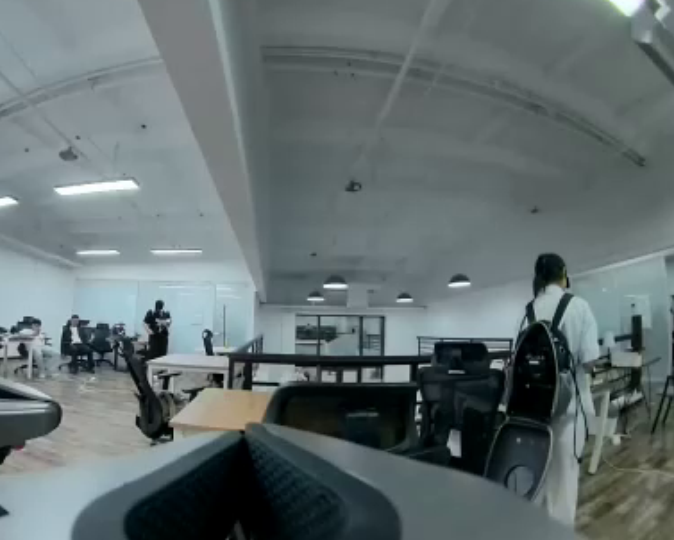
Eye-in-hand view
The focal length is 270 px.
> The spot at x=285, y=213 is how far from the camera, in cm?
It's about 506.7 cm away.
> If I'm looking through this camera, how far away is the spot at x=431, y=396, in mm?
About 1570 mm.
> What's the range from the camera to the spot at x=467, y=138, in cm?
Maybe 331.6 cm.
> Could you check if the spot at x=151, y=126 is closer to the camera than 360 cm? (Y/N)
Y.
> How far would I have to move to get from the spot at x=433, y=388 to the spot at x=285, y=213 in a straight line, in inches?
Approximately 166.3 in.
